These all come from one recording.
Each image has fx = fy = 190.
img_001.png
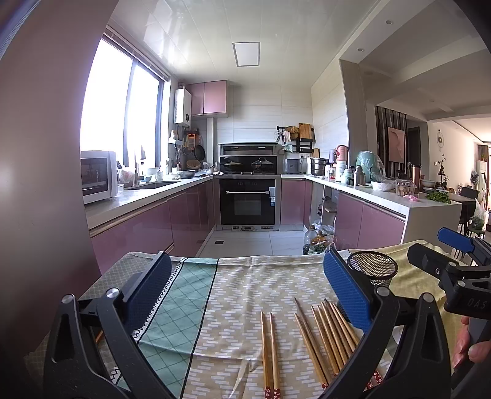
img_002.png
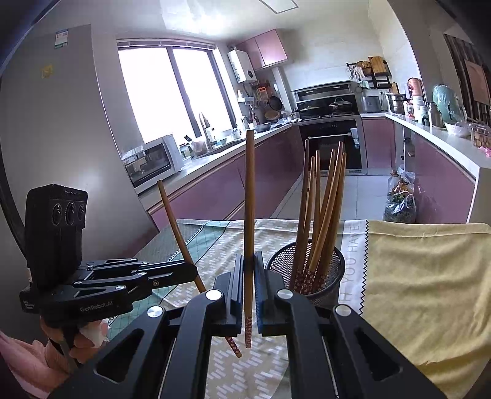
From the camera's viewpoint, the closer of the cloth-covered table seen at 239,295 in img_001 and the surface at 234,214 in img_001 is the cloth-covered table seen at 239,295 in img_001.
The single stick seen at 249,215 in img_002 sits 11 centimeters from the camera.
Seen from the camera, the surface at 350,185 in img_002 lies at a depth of 198 centimeters.
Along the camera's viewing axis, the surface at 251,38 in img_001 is 142 centimeters out.
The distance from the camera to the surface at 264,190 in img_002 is 166 centimeters.
